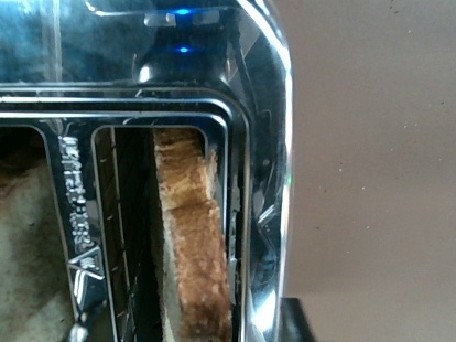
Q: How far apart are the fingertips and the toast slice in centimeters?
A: 5.5
